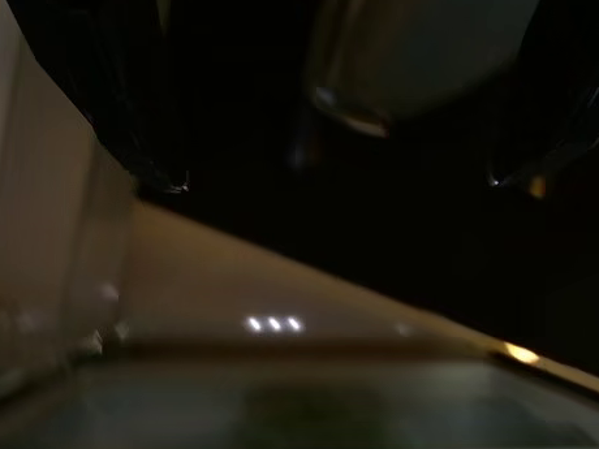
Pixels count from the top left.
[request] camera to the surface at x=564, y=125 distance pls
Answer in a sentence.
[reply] The surface at x=564, y=125 sits 0.086 m from the camera.
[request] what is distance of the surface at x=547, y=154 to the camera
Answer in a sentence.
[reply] The surface at x=547, y=154 sits 0.092 m from the camera.
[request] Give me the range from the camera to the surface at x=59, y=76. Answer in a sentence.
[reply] Relative to the camera, the surface at x=59, y=76 sits at a depth of 0.076 m.
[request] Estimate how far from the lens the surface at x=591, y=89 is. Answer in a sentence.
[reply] The distance between the lens and the surface at x=591, y=89 is 0.078 m.
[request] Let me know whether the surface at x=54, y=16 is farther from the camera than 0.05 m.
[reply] yes
